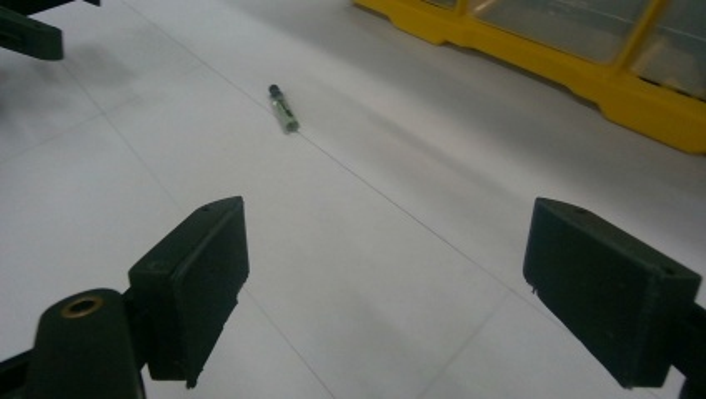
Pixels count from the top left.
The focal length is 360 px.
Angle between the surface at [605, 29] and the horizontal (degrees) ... 81
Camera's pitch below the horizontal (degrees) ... 53
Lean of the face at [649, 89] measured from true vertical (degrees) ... 82
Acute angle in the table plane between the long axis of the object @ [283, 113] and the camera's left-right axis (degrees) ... 65
